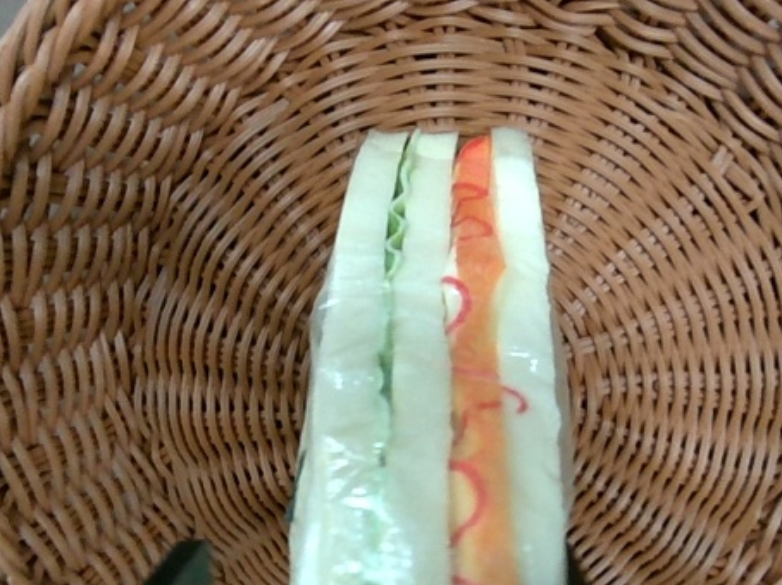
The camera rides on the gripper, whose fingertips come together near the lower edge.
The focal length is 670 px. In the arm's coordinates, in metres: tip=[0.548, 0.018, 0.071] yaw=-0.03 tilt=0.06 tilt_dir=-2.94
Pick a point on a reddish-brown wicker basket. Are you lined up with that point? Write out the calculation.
Reddish-brown wicker basket: pixel (131, 270)
Where the gripper would land: (378, 561)
Offset right in the picture ≈ -0.084 m
Offset up in the picture ≈ 0.068 m
Picture right, in the arm's axes = (cos(yaw), sin(yaw)) = (cos(-0.03), sin(-0.03)) = (1.000, -0.030)
Picture up, in the arm's axes = (-sin(yaw), cos(yaw)) = (0.030, 1.000)
Move = offset right × picture right + offset up × picture up = -0.084 × (1.000, -0.030) + 0.068 × (0.030, 1.000) = (-0.082, 0.071) m
Goal = tip + move = (0.548, 0.018) + (-0.082, 0.071) = (0.466, 0.089) m
Length of the move = √((-0.082)² + 0.071²) = 0.108 m
Lined up (within 0.02 m)? 0.108 ≥ 0.02, so no
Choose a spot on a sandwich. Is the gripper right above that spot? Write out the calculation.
Sandwich: pixel (433, 443)
Where the gripper would land: (378, 561)
Offset right in the picture ≈ 0.015 m
Offset up in the picture ≈ 0.039 m
Picture right, in the arm's axes = (cos(yaw), sin(yaw)) = (cos(-0.03), sin(-0.03)) = (1.000, -0.030)
Picture up, in the arm's axes = (-sin(yaw), cos(yaw)) = (0.030, 1.000)
Move = offset right × picture right + offset up × picture up = 0.015 × (1.000, -0.030) + 0.039 × (0.030, 1.000) = (0.016, 0.039) m
Goal = tip + move = (0.548, 0.018) + (0.016, 0.039) = (0.564, 0.057) m
Length of the move = √(0.016² + 0.039²) = 0.042 m
Lined up (within 0.02 m)? 0.042 ≥ 0.02, so no
